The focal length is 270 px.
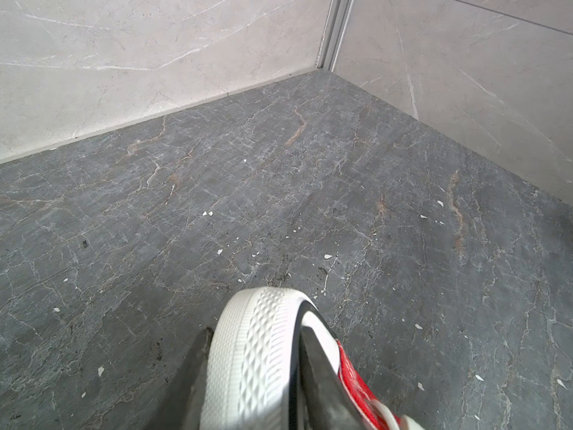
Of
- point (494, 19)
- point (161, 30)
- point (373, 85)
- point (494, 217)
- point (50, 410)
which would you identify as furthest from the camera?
point (373, 85)

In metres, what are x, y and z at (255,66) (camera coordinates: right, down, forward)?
(-0.068, -0.293, 0.551)

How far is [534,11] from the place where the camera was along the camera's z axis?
0.450m

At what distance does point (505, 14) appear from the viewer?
0.473 m

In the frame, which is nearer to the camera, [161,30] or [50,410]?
[50,410]

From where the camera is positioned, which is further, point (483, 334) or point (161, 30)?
point (161, 30)

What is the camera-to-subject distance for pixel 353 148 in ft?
1.532

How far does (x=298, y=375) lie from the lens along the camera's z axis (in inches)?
3.31

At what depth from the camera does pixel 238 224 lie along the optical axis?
321 mm

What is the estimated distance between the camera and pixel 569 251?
406 mm

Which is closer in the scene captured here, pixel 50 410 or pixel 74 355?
pixel 50 410

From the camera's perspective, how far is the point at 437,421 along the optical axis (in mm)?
245

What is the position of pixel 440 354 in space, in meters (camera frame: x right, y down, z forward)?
(0.139, 0.119, 0.280)

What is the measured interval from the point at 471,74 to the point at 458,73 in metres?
0.021

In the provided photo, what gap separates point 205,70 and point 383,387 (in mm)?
498

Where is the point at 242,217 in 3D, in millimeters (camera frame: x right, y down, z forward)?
(-55, 1, 329)

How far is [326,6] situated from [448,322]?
0.625 m

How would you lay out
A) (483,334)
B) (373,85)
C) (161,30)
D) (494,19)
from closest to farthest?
(483,334) < (161,30) < (494,19) < (373,85)

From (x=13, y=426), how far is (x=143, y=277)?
0.122 metres

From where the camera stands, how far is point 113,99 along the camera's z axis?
15.12 inches

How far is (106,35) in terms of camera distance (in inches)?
13.03

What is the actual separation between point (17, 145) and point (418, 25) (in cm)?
72.2

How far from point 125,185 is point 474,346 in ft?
1.350
